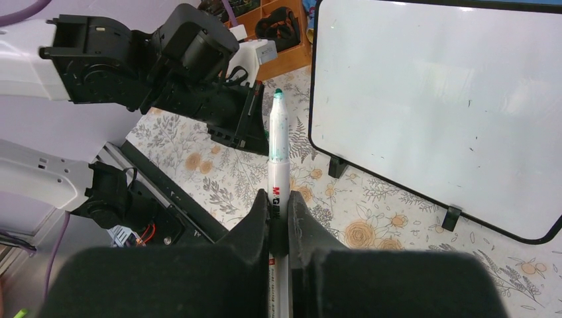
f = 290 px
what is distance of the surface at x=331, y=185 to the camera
Approximately 43 centimeters

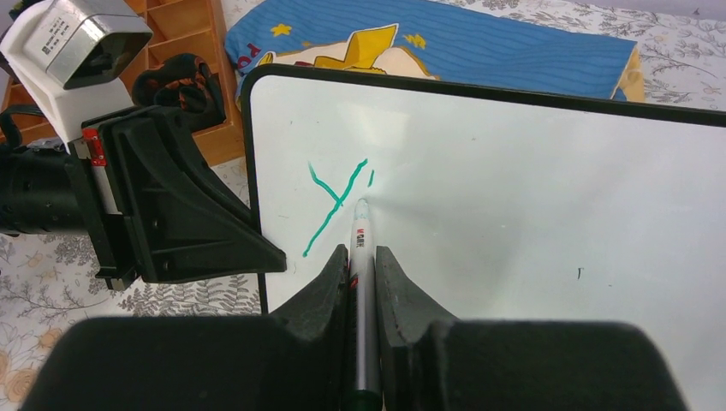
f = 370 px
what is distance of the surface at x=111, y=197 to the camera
Approximately 20 centimeters

